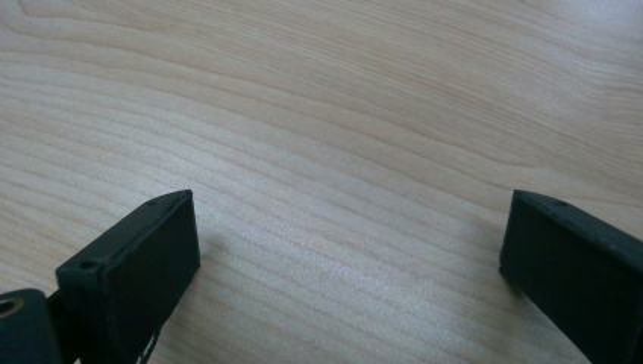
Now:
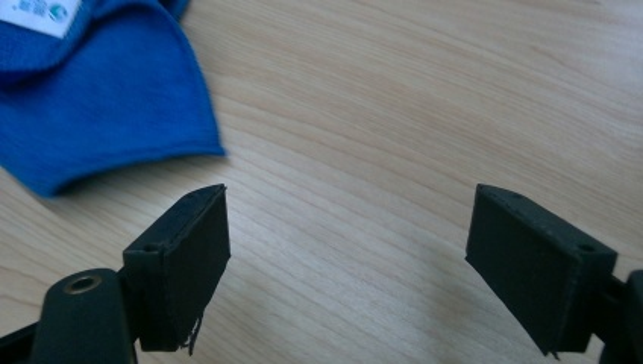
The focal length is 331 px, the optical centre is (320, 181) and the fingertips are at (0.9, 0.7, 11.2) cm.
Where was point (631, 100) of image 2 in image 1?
[594, 37]
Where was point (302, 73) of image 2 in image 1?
[237, 24]
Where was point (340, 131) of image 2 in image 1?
[282, 85]
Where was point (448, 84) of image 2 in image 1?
[401, 28]
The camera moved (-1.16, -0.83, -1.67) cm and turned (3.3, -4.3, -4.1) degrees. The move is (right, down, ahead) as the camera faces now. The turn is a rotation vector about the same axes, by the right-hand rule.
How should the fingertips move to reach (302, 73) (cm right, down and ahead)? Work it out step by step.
Match in image 1: (237, 24)
Lens distortion: small
Corrected for the turn = (237, 24) rotated by (-3.3, 4.3, 4.1) degrees = (275, 44)
Disparity in y = 44 - 73 = -29 px
Pixels from centre = 44 - 181 = -137 px
Depth = (focal length * move down - pixels from centre * move ahead) / disparity = (331 * (-0.83) - (-137) * (-1.67)) / (-29) = (-274.73 - 228.79) / (-29) = -503.52 / (-29) = 17.4 cm
Right of the camera = (x - centre x) * depth / focal length = (302 - 320) * 17.4 / 331 = -0.9 cm
Down from the camera = (y - centre y) * depth / focal length = (73 - 181) * 17.4 / 331 = -5.7 cm
From the fingertips = (right, down, depth) - fingertips = (-0.9, -5.7, 17.4) - (0.9, 0.7, 11.2) = (-1.8, -6.4, 6.2) cm
If I closed now, would that point be between the fingertips? no
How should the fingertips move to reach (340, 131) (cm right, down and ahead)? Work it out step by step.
Match in image 1: (282, 85)
Lens distortion: small
Corrected for the turn = (282, 85) rotated by (-3.3, 4.3, 4.1) degrees = (313, 104)
Disparity in x = 313 - 340 = -27 px
Pixels from centre = 313 - 320 = -7 px
Depth = (focal length * move right - pixels from centre * move ahead) / disparity = (331 * (-1.16) - (-7) * (-1.67)) / (-27) = (-383.96 - 11.69) / (-27) = -395.65 / (-27) = 14.7 cm
Right of the camera = (x - centre x) * depth / focal length = (340 - 320) * 14.7 / 331 = 0.9 cm
Down from the camera = (y - centre y) * depth / focal length = (131 - 181) * 14.7 / 331 = -2.2 cm
From the fingertips = (right, down, depth) - fingertips = (0.9, -2.2, 14.7) - (0.9, 0.7, 11.2) = (0.0, -2.9, 3.5) cm
If I closed now, would that point be between the fingertips? no
